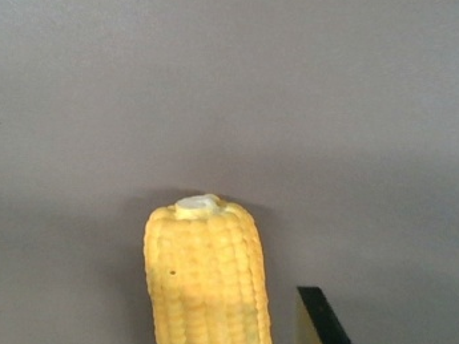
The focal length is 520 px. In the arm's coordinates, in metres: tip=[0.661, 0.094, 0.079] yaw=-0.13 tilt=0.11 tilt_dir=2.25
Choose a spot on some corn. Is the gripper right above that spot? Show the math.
Corn: at (202, 242)
Going straight down, the gripper lands at: (160, 260)
Offset right in the image ≈ 0.017 m
Offset up in the image ≈ 0.007 m
Image right, in the arm's axes = (cos(yaw), sin(yaw)) = (cos(-0.13), sin(-0.13)) = (0.992, -0.130)
Image up, in the arm's axes = (-sin(yaw), cos(yaw)) = (0.130, 0.992)
Move = offset right * image right + offset up * image up = 0.017 * (0.992, -0.130) + 0.007 * (0.130, 0.992) = (0.018, 0.005) m
New position = tip + move = (0.661, 0.094) + (0.018, 0.005) = (0.679, 0.099) m
Length of the move = sqrt(0.018^2 + 0.005^2) = 0.019 m
Lined up (within 0.02 m)? 0.019 < 0.02, so yes
